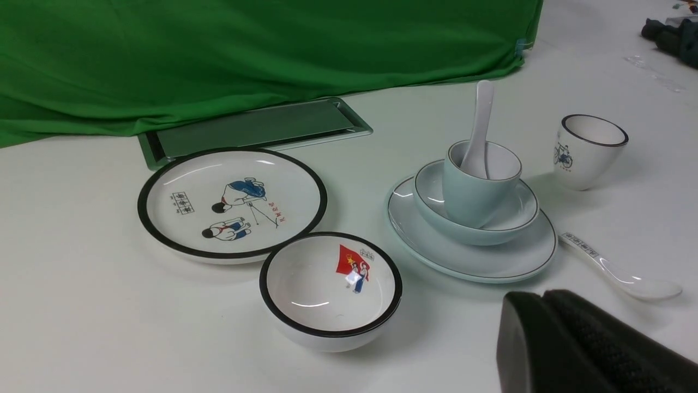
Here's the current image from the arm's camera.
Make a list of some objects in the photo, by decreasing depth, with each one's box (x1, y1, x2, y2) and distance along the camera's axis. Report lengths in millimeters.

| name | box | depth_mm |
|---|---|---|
| green tray | [138, 97, 372, 170] | 682 |
| green cloth | [0, 0, 542, 147] | 612 |
| white cup | [553, 114, 629, 190] | 574 |
| white plate | [138, 148, 327, 264] | 527 |
| white spoon | [460, 80, 494, 178] | 517 |
| light blue bowl | [413, 160, 540, 246] | 516 |
| white plate | [384, 177, 558, 283] | 502 |
| white spoon | [559, 232, 683, 301] | 487 |
| light blue cup | [442, 140, 522, 228] | 486 |
| white bowl | [260, 232, 402, 352] | 437 |

